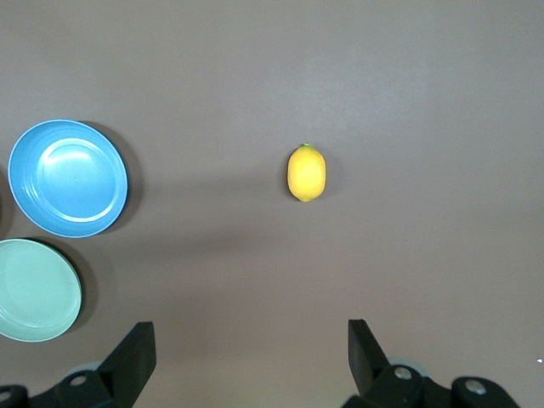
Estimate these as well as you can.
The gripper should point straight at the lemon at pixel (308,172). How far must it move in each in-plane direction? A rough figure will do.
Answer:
7 cm right / 7 cm up.
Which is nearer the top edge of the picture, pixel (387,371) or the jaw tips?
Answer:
The jaw tips.
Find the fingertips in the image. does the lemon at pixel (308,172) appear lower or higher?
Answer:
Higher.
